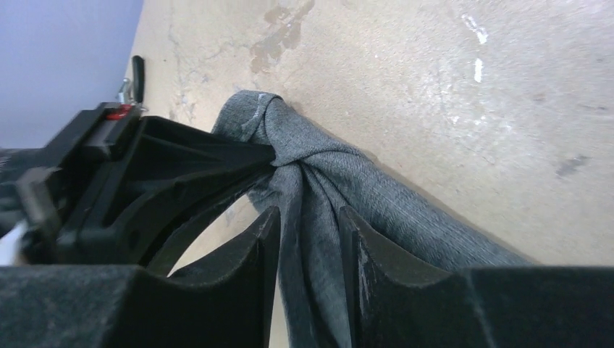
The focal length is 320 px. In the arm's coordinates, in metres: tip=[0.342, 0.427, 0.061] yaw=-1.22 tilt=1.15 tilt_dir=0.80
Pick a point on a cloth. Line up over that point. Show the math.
Cloth: pixel (325, 179)
Spot straight below the gripper: (360, 209)
Offset right in the picture ≈ -0.015 m
Offset up in the picture ≈ 0.017 m
Picture right, in the arm's axes = (cos(yaw), sin(yaw)) = (cos(-1.22), sin(-1.22)) = (0.344, -0.939)
Picture up, in the arm's axes = (-sin(yaw), cos(yaw)) = (0.939, 0.344)
Move = offset right · picture right + offset up · picture up = -0.015 · (0.344, -0.939) + 0.017 · (0.939, 0.344) = (0.011, 0.020) m
New position = tip + move = (0.342, 0.427) + (0.011, 0.020) = (0.353, 0.447) m
Length of the move = √(0.011² + 0.020²) = 0.023 m
Lined up already (within 0.02 m)? 0.023 ≥ 0.02, so no
